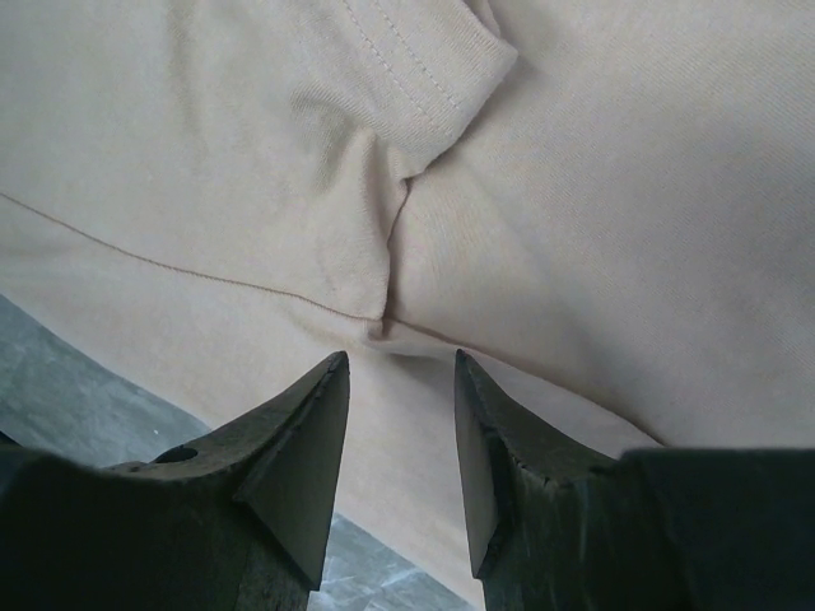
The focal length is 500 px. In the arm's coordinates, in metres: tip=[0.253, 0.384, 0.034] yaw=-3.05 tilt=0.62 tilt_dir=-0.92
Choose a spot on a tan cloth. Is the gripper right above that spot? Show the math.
Tan cloth: pixel (564, 190)
Going straight down, the gripper lands at: (415, 348)
Error right in the image: about 0.041 m
Error up in the image: about 0.051 m
Image right, in the arm's axes = (cos(yaw), sin(yaw)) = (cos(-3.05), sin(-3.05)) = (-0.996, -0.091)
Image up, in the arm's axes = (-sin(yaw), cos(yaw)) = (0.091, -0.996)
Move = error right * image right + error up * image up = 0.041 * (-0.996, -0.091) + 0.051 * (0.091, -0.996) = (-0.036, -0.055) m
Target = tip + move = (0.253, 0.384) + (-0.036, -0.055) = (0.217, 0.329) m
Distance to move = sqrt((-0.036)^2 + (-0.055)^2) = 0.066 m
Lined up (within 0.02 m)? 0.066 >= 0.02, so no
